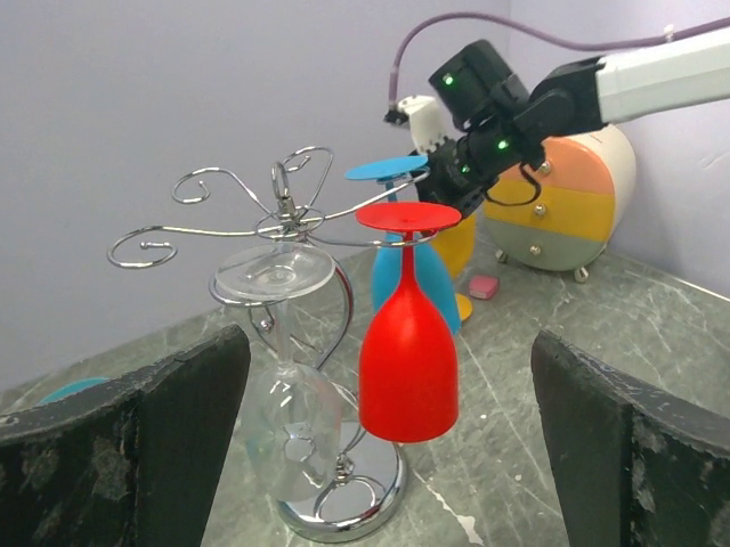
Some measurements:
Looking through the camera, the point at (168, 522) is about 4.1 in away.
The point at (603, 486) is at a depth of 3.5 in.
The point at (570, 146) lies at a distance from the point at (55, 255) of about 30.7 in.
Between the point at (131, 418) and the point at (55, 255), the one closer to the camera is the point at (131, 418).
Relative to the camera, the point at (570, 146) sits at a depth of 29.0 in.
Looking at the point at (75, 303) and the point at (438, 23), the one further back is the point at (438, 23).
